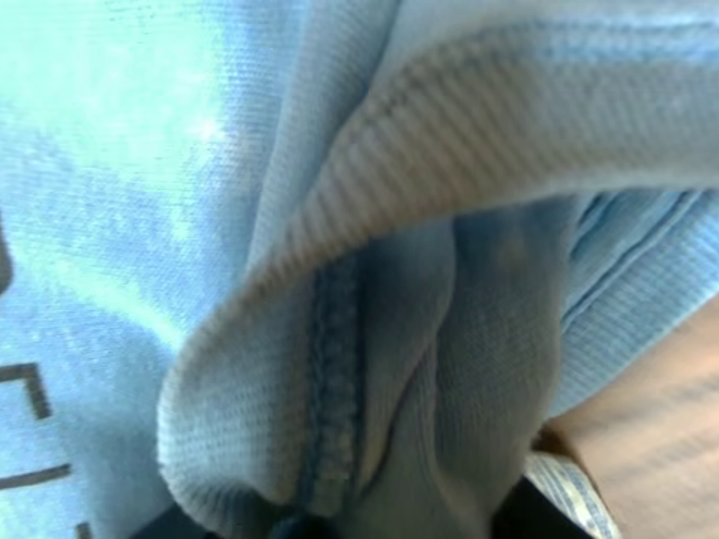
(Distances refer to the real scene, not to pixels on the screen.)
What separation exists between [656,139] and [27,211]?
8.3cm

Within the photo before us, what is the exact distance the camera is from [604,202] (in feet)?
0.232

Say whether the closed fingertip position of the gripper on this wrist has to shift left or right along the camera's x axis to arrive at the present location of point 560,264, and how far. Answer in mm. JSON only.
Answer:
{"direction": "right", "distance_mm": 28}

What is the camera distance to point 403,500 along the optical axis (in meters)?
0.060

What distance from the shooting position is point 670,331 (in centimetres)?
7.7

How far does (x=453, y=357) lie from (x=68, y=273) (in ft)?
0.188

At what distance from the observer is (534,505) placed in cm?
6.1

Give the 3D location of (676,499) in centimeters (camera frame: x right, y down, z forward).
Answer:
(5.9, 4.3, 8.9)

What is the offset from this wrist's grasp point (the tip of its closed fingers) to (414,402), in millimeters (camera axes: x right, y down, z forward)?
(6, -16, -31)

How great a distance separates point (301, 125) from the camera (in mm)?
64

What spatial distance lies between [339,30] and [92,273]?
49mm

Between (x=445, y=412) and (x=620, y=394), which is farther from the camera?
(x=620, y=394)

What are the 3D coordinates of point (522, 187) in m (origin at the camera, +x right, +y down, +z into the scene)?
(0.019, -0.009, 0.055)

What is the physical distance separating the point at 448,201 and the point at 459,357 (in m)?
0.023

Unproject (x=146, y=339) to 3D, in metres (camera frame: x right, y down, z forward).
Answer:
(-0.034, 0.011, 0.077)

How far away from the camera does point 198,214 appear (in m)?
0.071

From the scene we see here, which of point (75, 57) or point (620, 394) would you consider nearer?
point (75, 57)

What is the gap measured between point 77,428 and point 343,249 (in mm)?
59

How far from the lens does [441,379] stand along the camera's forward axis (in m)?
0.066

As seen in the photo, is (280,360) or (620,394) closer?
(280,360)

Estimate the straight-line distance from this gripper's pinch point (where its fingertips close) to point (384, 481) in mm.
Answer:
34

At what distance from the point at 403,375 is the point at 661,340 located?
0.048 metres

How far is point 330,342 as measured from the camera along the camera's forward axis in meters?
0.065

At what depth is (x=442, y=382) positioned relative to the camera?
0.215 feet
